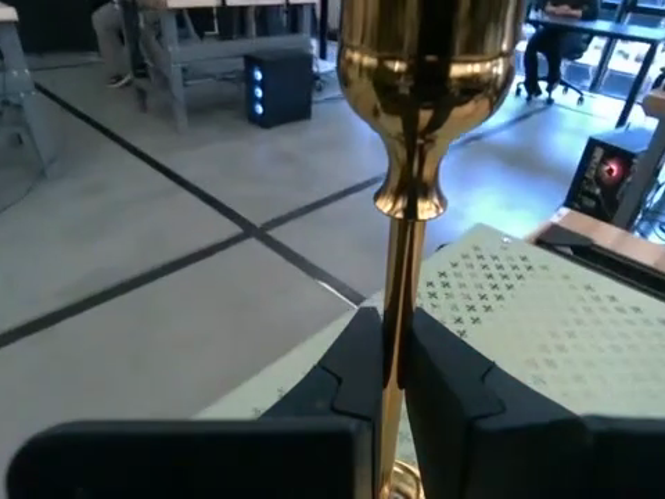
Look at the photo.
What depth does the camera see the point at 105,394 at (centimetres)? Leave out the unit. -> 138.3
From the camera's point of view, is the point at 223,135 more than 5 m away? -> no
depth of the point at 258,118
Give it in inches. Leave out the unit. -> 130.9
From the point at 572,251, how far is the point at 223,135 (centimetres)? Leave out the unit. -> 287.1
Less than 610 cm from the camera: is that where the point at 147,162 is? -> yes
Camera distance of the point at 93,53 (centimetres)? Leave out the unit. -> 422.2
